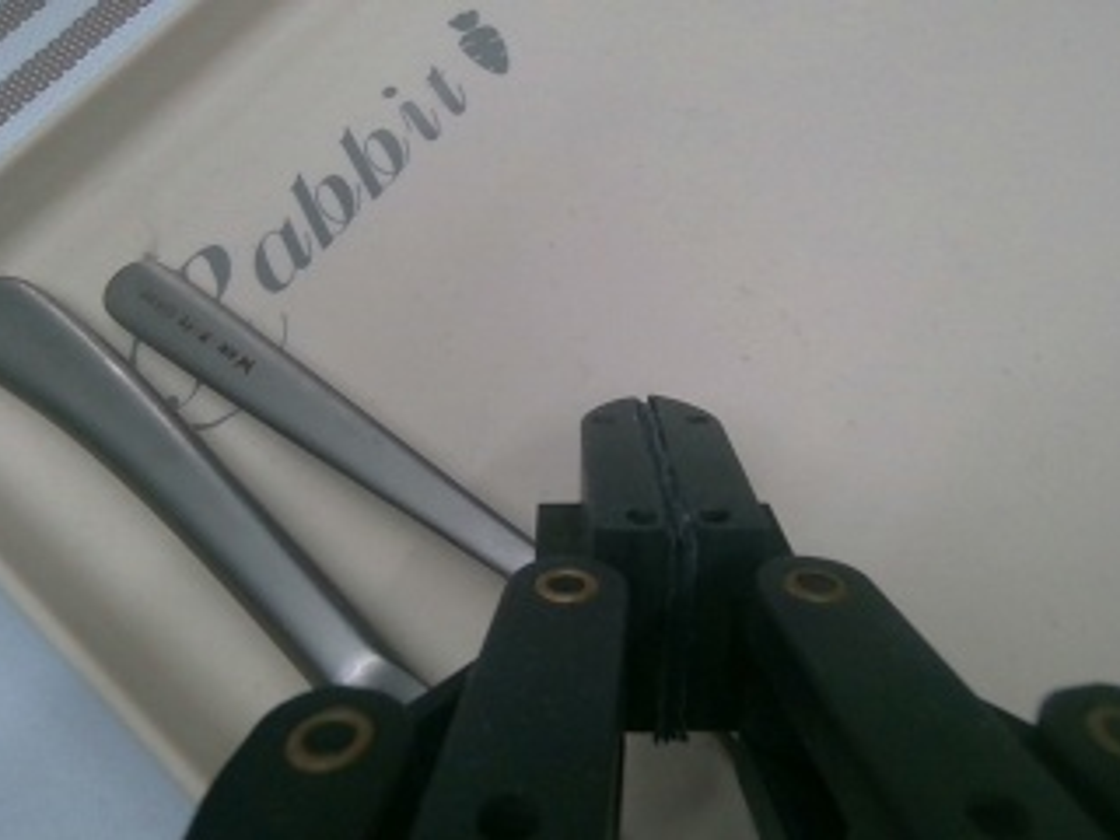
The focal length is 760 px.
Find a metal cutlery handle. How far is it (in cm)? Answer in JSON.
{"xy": [173, 316], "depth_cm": 13.4}
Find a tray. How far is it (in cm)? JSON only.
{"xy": [894, 229], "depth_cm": 12.7}
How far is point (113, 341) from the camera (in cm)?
13.5
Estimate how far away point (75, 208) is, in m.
0.15
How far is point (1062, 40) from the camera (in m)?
0.14
